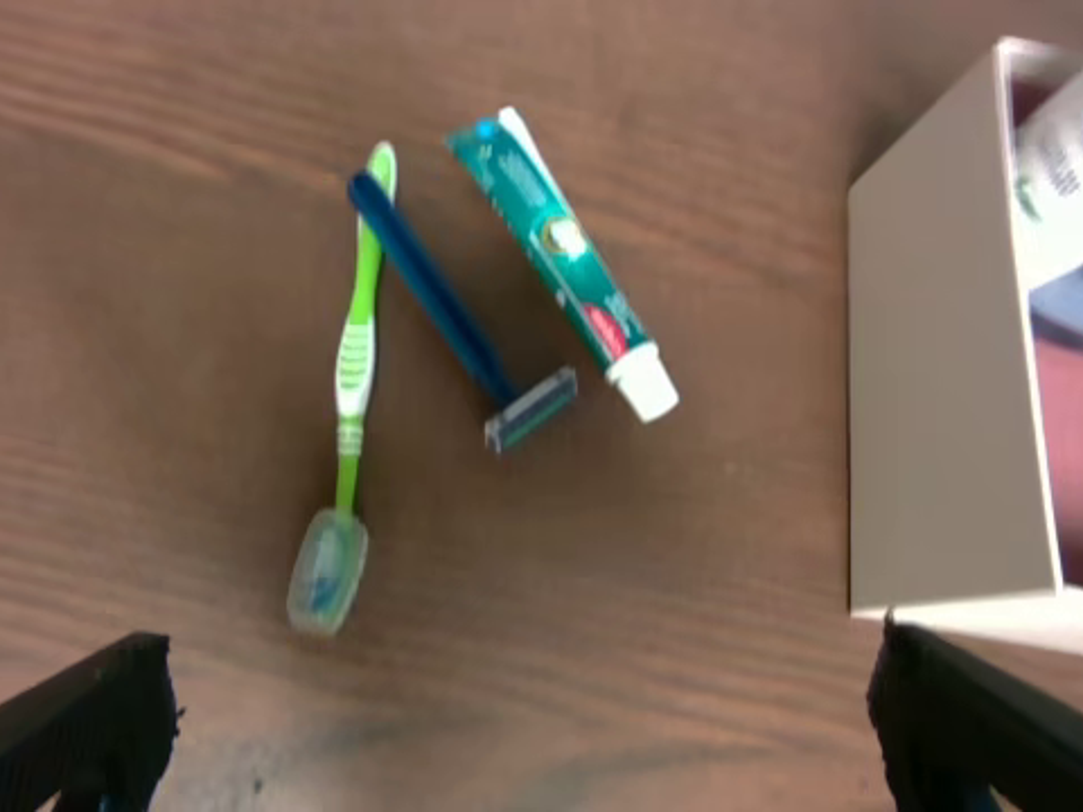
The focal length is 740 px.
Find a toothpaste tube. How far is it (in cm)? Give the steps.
Pixel: (495, 149)
Edge pixels: (478, 122), (670, 409)
Size in pixels = √((670 − 478)² + (409 − 122)²) = 345 px
True size ≈ 14.4 cm
Distance from the camera = focal length × true size ÷ size in pixels = 740 × 14.4 ÷ 345 = 30.9 cm
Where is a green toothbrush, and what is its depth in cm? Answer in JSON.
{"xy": [335, 542], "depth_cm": 23.5}
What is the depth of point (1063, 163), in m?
0.229
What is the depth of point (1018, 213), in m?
0.225
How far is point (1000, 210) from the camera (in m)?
0.230
